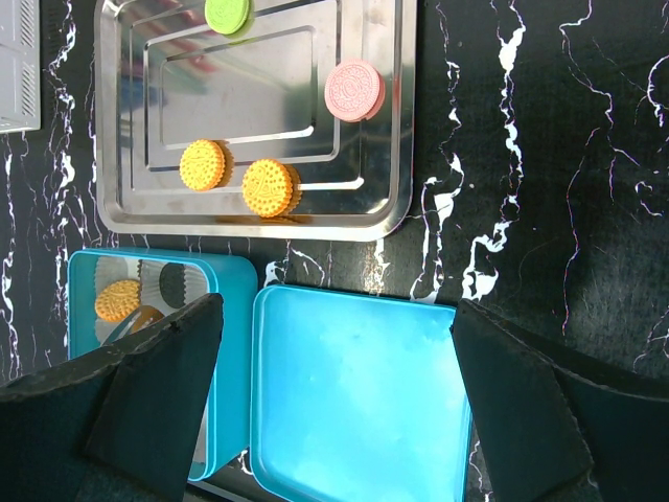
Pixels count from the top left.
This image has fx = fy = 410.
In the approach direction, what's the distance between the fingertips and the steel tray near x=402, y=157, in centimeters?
16.3

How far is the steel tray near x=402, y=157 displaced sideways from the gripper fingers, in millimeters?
right: 49

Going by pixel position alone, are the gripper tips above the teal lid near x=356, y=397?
yes

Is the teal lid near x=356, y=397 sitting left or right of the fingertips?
right

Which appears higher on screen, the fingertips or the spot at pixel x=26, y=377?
the fingertips

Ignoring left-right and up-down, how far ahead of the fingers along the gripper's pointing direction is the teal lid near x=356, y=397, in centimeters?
4.3

